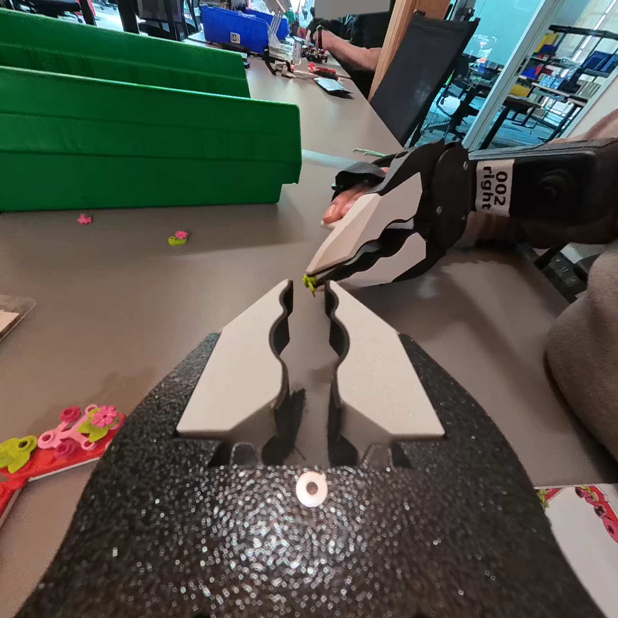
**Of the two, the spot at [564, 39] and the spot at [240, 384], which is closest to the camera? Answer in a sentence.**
The spot at [240, 384] is in front.

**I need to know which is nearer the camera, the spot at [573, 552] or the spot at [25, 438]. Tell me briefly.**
The spot at [25, 438], I think.

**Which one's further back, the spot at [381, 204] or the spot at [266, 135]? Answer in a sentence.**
It would be the spot at [266, 135].

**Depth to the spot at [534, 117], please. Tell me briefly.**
Around 4167mm.

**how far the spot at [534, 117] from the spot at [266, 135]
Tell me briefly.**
Roughly 6108mm.

